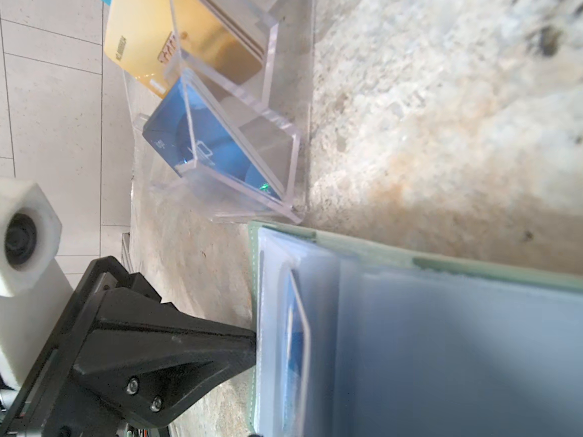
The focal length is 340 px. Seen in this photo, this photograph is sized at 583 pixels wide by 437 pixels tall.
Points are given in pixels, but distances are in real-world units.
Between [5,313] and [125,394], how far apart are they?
2.39 inches

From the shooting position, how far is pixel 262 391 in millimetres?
143

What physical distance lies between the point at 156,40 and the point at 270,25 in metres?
0.052

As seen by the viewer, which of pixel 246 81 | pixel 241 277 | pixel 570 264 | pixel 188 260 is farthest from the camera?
pixel 188 260

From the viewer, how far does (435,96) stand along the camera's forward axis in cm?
9.4

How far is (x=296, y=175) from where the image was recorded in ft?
0.453

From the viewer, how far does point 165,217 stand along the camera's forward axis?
34.5cm

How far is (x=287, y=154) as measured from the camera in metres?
0.136

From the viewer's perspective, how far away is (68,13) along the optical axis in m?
0.482

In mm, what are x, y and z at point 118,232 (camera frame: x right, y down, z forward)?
(-328, 26, 619)

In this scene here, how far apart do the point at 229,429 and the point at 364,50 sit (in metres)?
0.201

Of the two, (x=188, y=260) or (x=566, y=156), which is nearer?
(x=566, y=156)

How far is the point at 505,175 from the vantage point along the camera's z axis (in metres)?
0.079

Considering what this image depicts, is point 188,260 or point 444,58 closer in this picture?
point 444,58

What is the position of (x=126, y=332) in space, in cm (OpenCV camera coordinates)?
(-7.7, 4.9, 14.7)

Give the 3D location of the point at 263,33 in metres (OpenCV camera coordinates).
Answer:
(-0.011, -0.061, 0.130)

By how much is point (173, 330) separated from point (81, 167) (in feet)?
1.691

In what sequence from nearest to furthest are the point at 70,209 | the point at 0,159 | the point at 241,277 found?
the point at 241,277 → the point at 0,159 → the point at 70,209

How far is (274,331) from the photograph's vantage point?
0.136 meters

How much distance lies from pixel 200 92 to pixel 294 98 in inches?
1.48

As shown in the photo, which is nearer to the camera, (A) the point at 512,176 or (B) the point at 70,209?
(A) the point at 512,176

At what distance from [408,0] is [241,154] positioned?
0.066m

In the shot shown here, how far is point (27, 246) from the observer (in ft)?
0.395
